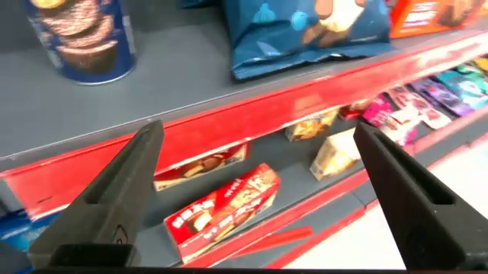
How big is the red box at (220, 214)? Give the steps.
Real span ≈ 23.9 cm
Edge pixels: (174, 241), (280, 181)
Span in pixels = √((280 - 174)² + (241 - 181)²) = 122 px
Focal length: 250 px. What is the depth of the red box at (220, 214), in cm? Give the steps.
Distance from the camera = focal length · real span / span in pixels = 250 · 23.9 / 122 = 49.0 cm
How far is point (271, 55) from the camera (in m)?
0.218
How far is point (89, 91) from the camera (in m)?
0.206
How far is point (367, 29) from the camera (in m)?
0.245
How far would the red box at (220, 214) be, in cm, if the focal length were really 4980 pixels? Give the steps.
Distance from the camera = focal length · real span / span in pixels = 4980 · 23.9 / 122 = 975.6 cm
